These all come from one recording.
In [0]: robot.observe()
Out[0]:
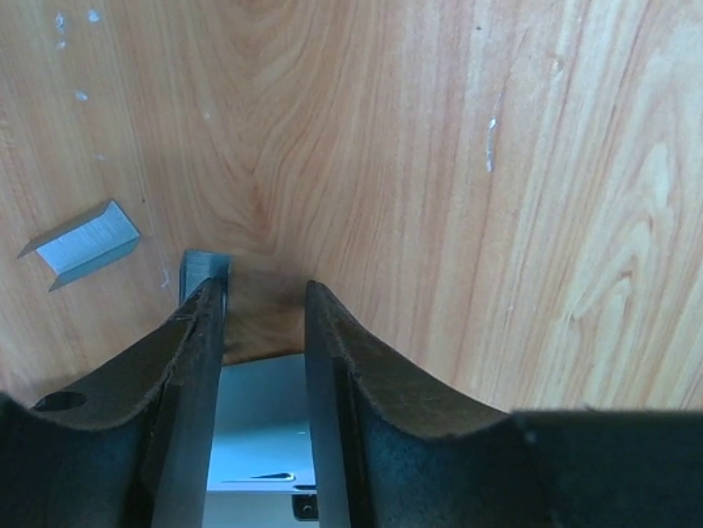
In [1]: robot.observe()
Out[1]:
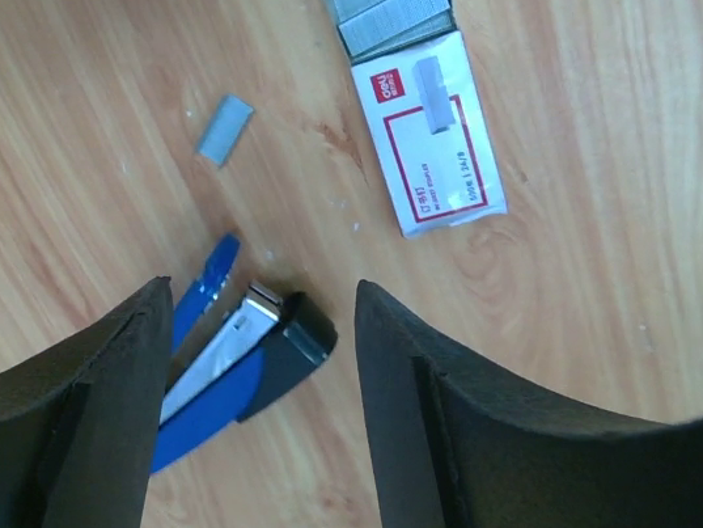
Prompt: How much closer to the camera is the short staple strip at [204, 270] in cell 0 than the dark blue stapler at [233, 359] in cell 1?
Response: 0.097m

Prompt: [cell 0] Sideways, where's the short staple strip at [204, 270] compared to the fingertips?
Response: Left by 0.015m

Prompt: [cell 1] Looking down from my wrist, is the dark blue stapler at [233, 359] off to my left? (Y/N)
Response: Y

